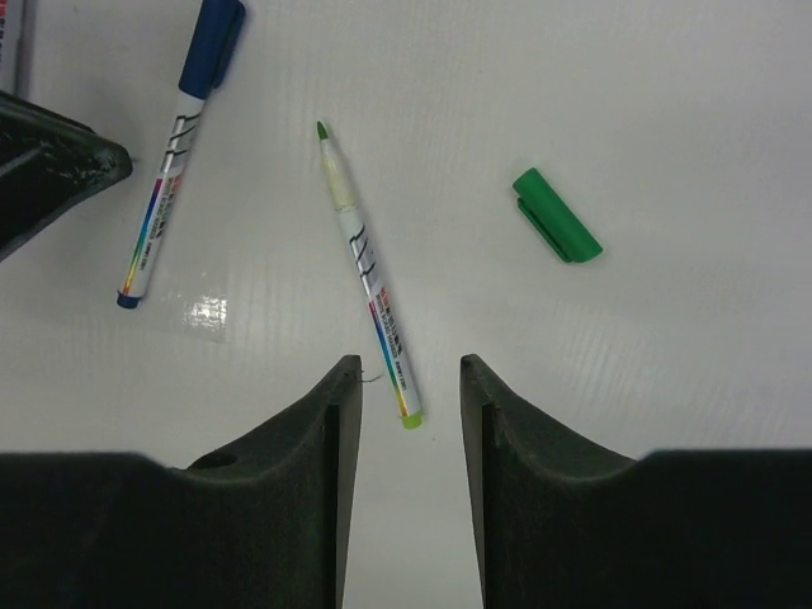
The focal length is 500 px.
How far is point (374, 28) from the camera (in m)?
0.184
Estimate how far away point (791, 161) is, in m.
0.180
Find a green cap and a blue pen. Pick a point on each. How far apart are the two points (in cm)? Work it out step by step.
Green cap: pixel (542, 206), depth ~ 18.8 cm
Blue pen: pixel (212, 57), depth ~ 18.7 cm
Offset in the image plane ~ 13.7 cm
Depth offset = 18.8 - 18.7 = 0.1 cm
Straight-line distance = sqrt(offset in the image plane**2 + depth offset**2) = sqrt(13.7**2 + 0.1**2) = 13.7 cm
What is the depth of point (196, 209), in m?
0.214
